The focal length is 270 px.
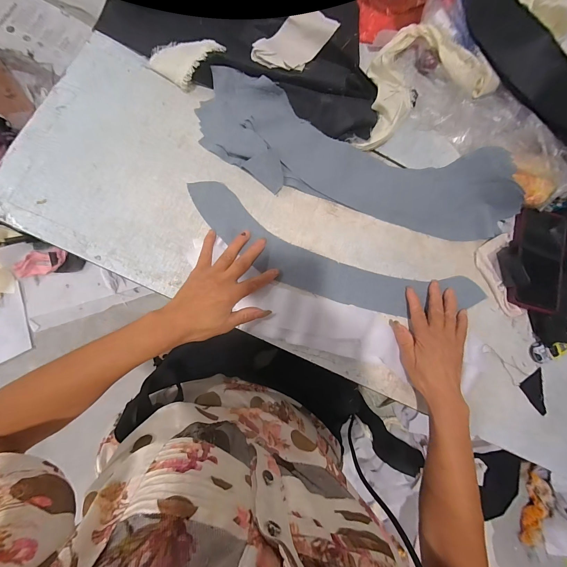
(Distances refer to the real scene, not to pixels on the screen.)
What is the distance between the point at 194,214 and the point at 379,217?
27.8 cm

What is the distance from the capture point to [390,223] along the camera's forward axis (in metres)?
0.43

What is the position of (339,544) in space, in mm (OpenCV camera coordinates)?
(40, 185, 193)

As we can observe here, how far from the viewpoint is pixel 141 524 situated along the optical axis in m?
0.16

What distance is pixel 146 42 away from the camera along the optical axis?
39.4 centimetres

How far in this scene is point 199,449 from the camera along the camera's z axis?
0.699 feet

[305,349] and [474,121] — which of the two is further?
[474,121]

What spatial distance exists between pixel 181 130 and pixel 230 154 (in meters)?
0.08

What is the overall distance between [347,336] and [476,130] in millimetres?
392

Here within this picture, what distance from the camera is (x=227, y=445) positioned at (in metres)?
0.23

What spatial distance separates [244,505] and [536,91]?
0.63 meters

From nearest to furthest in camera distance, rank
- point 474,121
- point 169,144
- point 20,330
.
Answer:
point 169,144
point 474,121
point 20,330

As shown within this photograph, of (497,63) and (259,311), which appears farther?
(497,63)

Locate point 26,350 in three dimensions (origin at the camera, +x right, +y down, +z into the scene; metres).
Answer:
(-0.661, 0.172, 0.703)

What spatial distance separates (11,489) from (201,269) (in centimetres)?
24.3

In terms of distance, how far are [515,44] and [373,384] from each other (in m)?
0.54

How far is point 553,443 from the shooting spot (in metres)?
0.42

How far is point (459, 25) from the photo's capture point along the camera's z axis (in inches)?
17.12

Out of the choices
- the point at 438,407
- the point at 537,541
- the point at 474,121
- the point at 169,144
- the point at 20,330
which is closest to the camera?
the point at 438,407

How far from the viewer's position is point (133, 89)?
0.39m

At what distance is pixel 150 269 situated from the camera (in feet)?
1.20

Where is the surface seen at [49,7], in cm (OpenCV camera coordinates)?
(-68.6, -80.8, 80.0)

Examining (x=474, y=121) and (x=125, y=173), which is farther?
(x=474, y=121)
